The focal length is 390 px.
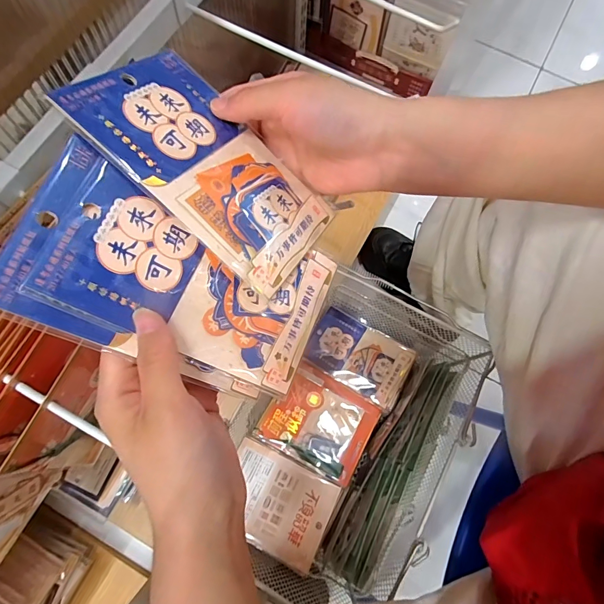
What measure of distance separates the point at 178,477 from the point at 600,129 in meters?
0.29

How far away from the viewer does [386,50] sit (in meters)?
0.70

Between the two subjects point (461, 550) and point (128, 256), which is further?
point (461, 550)

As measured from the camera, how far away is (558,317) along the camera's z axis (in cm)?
31.9

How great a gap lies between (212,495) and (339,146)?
7.63 inches

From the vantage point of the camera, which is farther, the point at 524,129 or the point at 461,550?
the point at 461,550

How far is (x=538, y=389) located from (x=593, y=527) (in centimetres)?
11.7

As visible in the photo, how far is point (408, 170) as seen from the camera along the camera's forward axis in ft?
0.74

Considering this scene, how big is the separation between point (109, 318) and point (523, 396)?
359mm

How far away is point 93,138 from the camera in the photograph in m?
0.18

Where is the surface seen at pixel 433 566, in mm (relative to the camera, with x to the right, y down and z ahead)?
(207, 416, 605)

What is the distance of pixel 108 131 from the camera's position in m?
0.19

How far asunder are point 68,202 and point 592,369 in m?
0.38

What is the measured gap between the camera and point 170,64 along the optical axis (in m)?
0.23

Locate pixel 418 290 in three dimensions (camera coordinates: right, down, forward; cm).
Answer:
(18.7, -1.9, 62.0)

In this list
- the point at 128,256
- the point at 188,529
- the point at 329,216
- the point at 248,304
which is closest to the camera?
the point at 188,529

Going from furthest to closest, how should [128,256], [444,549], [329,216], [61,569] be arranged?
[444,549]
[61,569]
[329,216]
[128,256]

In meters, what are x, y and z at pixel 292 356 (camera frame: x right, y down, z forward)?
(-0.005, 0.032, 0.229)

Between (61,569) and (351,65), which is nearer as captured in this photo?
(61,569)

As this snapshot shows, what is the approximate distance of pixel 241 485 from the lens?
0.21m

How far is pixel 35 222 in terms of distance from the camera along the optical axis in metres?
0.18

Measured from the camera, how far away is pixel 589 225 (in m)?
0.29

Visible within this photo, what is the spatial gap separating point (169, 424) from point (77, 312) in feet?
0.23
